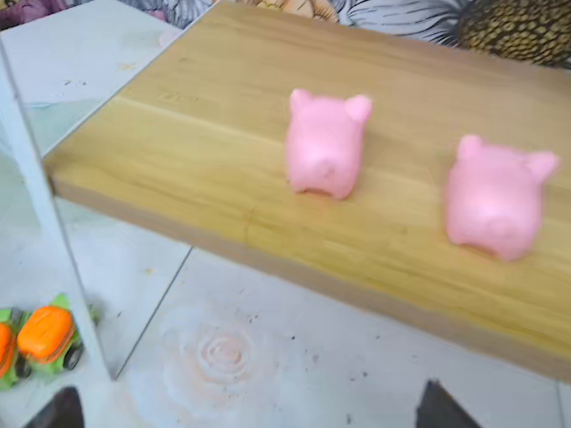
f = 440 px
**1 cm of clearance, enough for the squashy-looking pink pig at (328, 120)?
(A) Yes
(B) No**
B

